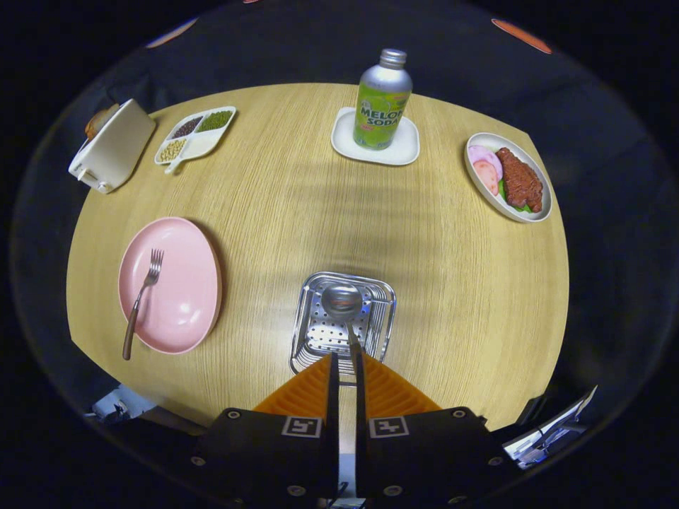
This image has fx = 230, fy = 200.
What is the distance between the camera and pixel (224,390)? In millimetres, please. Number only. 241
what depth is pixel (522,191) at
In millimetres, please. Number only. 274
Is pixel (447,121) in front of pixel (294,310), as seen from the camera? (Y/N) N
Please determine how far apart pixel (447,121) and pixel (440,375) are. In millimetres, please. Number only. 498
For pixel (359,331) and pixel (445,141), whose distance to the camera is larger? pixel (445,141)
